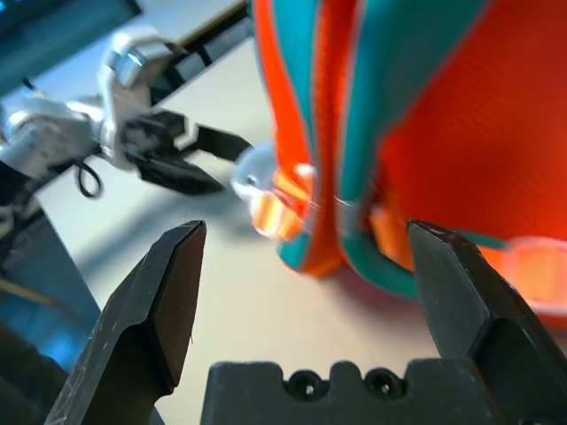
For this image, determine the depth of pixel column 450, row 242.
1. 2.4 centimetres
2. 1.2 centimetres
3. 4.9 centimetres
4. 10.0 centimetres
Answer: 4
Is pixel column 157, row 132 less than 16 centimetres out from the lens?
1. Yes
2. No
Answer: 2
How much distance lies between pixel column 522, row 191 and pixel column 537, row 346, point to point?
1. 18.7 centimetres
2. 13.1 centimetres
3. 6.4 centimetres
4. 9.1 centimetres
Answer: 1
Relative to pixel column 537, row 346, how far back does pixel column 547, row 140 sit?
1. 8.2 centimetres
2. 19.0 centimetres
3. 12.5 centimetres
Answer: 3
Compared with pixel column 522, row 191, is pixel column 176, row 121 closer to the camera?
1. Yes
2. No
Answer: 2
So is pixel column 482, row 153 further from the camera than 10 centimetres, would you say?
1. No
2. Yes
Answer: 2
